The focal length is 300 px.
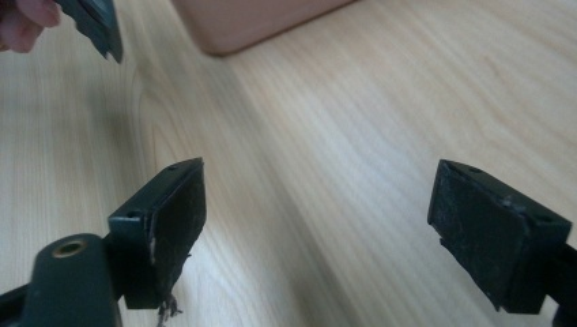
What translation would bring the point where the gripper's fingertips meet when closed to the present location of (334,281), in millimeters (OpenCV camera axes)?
(14, 52, 35)

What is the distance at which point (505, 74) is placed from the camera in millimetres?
197

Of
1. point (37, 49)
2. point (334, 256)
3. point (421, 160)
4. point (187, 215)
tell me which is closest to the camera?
point (187, 215)

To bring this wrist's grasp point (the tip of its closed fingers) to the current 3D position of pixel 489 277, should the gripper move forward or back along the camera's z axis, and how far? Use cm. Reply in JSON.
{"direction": "back", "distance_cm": 4.1}

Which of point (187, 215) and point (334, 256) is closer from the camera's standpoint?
point (187, 215)

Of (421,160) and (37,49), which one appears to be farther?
(37,49)

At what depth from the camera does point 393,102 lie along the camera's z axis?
0.642 feet

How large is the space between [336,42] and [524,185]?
0.155 m

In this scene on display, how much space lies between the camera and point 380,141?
18.3 centimetres

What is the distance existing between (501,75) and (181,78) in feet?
0.746

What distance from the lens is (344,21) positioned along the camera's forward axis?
240 mm

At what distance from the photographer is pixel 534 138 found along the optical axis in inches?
6.78

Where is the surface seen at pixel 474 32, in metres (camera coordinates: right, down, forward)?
(0.139, -0.098, 0.219)

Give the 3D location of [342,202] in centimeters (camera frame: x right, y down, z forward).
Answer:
(3.0, 2.2, 16.7)

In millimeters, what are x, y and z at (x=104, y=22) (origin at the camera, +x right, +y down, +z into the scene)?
(-61, -46, 97)

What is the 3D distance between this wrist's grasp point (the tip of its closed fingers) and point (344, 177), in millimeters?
66

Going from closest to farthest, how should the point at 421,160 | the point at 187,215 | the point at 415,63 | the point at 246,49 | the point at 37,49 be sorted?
the point at 187,215 < the point at 421,160 < the point at 415,63 < the point at 246,49 < the point at 37,49

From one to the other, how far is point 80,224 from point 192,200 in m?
0.135

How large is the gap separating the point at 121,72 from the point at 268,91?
0.125 metres

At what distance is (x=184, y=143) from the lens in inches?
7.77

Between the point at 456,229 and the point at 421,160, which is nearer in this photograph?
the point at 456,229

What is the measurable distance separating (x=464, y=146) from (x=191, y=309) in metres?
0.177

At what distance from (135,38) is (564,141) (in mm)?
319

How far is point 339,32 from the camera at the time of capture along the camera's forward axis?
234 mm

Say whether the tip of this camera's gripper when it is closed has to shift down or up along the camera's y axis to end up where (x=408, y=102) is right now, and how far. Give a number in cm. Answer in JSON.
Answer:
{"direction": "up", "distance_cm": 4.6}

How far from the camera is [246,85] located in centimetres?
21.7

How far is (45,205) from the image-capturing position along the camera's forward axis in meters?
0.185
